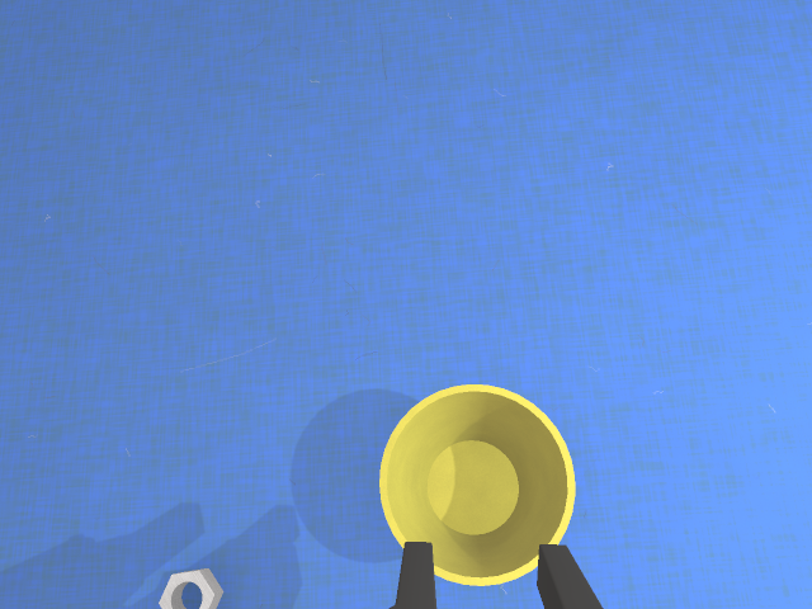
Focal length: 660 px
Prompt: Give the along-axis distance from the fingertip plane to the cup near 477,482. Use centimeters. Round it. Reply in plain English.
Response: Roughly 17cm.

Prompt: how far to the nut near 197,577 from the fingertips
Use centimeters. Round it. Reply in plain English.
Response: The gap is 23cm.

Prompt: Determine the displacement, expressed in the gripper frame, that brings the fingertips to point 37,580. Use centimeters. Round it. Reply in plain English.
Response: 22cm left, 12cm down and 17cm forward, gripper frame.

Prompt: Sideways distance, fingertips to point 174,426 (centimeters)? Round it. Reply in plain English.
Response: I'd say 15cm left.

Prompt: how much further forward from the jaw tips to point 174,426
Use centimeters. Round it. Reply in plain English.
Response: About 20cm, forward only.

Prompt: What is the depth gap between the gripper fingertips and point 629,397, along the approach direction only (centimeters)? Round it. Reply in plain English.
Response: Estimated 19cm.

